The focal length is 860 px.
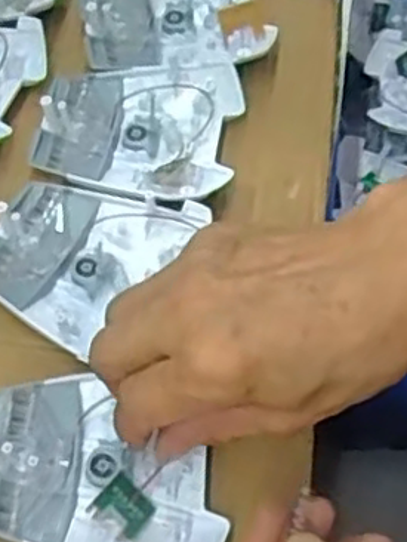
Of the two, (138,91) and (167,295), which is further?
(138,91)

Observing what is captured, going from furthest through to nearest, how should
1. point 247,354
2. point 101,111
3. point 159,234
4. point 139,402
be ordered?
1. point 101,111
2. point 159,234
3. point 139,402
4. point 247,354

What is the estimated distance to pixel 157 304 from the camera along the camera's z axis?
1.073ft

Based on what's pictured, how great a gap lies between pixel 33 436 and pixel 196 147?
184 mm

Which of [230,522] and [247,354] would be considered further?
[230,522]

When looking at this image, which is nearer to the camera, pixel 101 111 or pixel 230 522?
pixel 230 522

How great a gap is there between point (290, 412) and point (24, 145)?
24.2 centimetres

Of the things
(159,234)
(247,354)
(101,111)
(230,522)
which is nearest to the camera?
(247,354)

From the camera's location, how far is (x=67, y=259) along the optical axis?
0.438 metres

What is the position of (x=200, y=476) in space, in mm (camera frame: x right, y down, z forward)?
(-2, 90, 377)

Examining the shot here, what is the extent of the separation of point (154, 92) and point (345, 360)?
0.792ft

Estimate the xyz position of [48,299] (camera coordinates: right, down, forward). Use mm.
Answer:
(-78, 15, 429)

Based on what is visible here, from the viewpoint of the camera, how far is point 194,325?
31.0 cm

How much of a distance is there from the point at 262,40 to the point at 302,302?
0.831 feet

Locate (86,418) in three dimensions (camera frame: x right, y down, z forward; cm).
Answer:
(-5.4, 6.8, 39.3)

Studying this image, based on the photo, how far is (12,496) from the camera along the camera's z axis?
1.219 feet

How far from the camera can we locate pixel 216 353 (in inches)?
11.85

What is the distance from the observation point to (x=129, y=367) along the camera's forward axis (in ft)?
1.102

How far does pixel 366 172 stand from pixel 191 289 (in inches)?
15.18

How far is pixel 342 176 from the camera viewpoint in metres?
0.656

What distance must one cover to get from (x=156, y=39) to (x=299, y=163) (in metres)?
0.118

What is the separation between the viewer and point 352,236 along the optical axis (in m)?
0.330

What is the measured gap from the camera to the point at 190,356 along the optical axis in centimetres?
30.5
